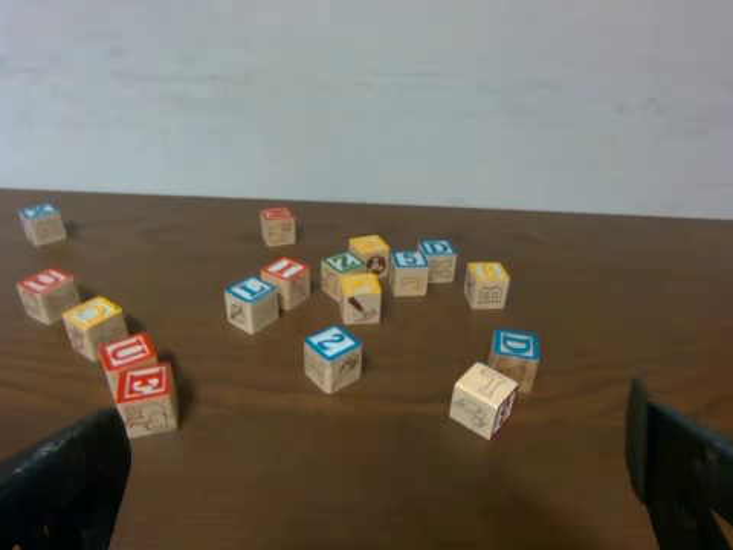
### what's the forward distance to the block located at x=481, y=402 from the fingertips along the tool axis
17.2 centimetres

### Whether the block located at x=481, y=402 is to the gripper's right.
Yes

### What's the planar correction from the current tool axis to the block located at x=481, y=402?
6.5 centimetres to the right; 12.7 centimetres down

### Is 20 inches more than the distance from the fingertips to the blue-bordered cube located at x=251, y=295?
Yes

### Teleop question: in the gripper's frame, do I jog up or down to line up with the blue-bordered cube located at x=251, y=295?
Down

